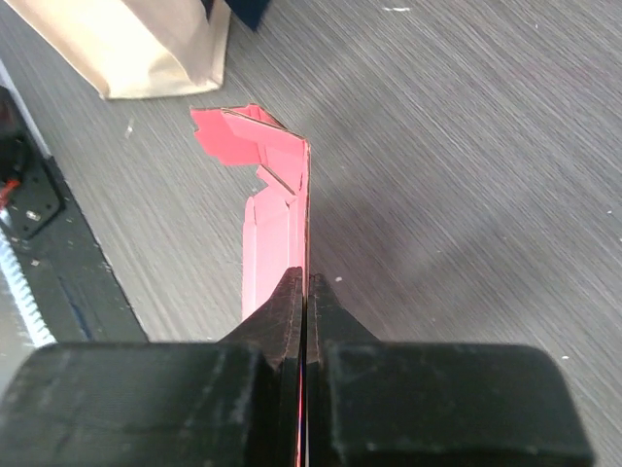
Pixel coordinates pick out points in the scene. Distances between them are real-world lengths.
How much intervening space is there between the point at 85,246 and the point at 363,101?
1.075 feet

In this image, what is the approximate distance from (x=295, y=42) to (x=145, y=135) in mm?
184

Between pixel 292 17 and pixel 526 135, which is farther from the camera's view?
pixel 292 17

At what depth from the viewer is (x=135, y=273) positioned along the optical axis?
386 mm

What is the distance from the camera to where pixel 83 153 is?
1.394ft

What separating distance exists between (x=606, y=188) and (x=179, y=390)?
327mm

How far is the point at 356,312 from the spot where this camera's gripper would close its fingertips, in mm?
176

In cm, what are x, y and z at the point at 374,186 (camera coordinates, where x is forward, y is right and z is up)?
(32.0, 5.2, 3.9)

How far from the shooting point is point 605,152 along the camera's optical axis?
0.271m

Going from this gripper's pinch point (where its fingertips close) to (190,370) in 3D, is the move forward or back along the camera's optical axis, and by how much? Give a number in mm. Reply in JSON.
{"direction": "back", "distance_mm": 116}

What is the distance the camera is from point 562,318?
0.883ft

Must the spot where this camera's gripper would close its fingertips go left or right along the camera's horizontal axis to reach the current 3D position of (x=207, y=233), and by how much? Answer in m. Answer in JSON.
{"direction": "left", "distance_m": 0.098}

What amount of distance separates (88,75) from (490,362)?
1.536 ft

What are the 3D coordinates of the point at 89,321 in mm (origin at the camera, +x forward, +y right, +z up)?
(396, -233, -93)

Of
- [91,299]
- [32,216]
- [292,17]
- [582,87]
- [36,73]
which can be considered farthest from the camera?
[36,73]

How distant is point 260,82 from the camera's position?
1.192ft

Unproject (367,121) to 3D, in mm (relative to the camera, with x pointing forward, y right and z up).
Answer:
(327, 48, 96)

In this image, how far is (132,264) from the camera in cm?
38.9

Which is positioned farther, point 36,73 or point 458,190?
point 36,73

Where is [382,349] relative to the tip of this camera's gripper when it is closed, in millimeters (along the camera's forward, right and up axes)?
(-115, 9, 7)

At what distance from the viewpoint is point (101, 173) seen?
1.357 ft

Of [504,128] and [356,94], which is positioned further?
[356,94]

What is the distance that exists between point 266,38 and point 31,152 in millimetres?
307

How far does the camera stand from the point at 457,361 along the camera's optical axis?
0.110 feet

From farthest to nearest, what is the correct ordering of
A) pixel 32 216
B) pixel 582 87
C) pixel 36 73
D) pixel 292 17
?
1. pixel 36 73
2. pixel 32 216
3. pixel 292 17
4. pixel 582 87

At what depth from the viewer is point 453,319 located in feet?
0.955

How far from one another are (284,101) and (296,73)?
0.028 meters
